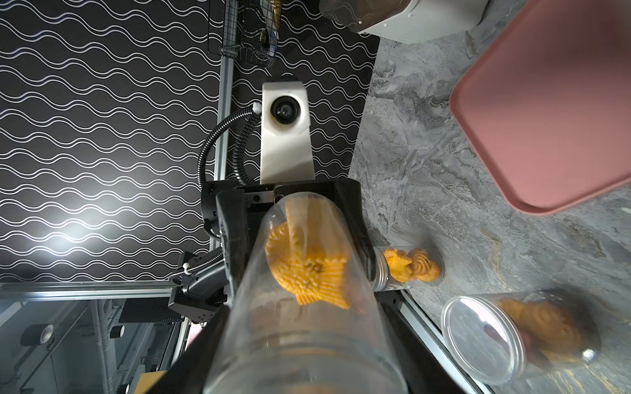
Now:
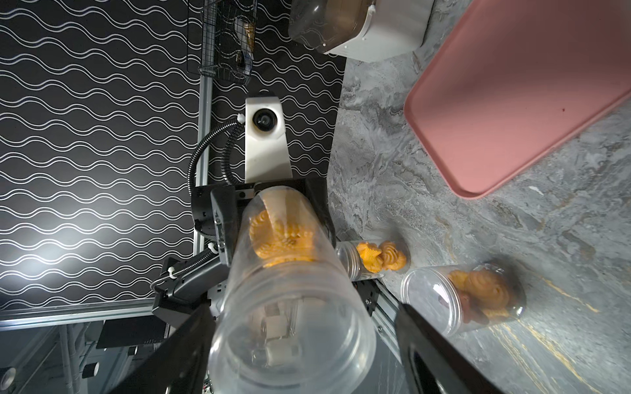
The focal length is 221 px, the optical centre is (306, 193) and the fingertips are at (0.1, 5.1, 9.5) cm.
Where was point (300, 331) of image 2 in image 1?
out of view
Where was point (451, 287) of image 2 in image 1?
[510, 325]
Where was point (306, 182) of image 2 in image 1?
[336, 186]
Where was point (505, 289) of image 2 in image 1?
[577, 331]
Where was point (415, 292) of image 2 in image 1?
[461, 323]
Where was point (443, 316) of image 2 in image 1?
[499, 360]
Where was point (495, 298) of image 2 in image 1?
[562, 340]
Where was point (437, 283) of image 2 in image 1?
[492, 318]
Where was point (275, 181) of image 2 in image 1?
[298, 183]
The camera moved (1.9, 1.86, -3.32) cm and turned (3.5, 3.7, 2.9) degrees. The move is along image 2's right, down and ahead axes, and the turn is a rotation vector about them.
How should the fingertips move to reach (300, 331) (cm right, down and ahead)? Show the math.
Same point in image 1: out of view, so can't triangulate
Estimated depth: about 8.6 cm
Right of the camera: about -0.2 cm
Down from the camera: about 5.0 cm
Offset = (right, down, depth) - fingertips = (-0.2, 5.0, 8.6) - (0.1, 5.1, 9.5) = (-0.3, -0.1, -0.9) cm
Between the fingers? yes
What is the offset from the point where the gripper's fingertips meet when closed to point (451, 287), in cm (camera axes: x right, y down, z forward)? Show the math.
Same point in image 1: (510, 325)
Lens distortion: small
Corrected for the turn = (510, 325) rotated by (-3.5, -3.7, -2.9) degrees = (498, 326)
Disparity in x = 498 - 451 = 47 px
Pixels from centre = 498 - 306 = 192 px
Depth = (focal length * move right - pixels from centre * move ahead) / disparity = (221 * 1.9 - 192 * (-3.32)) / 47 = (419.9 - (-637.44)) / 47 = 1057.34 / 47 = 22.5 cm
Right of the camera: about 14.8 cm
Down from the camera: about 9.1 cm
Offset = (right, down, depth) - fingertips = (14.8, 9.1, 22.5) - (0.1, 5.1, 9.5) = (14.7, 4.0, 13.0) cm
Between the fingers? no
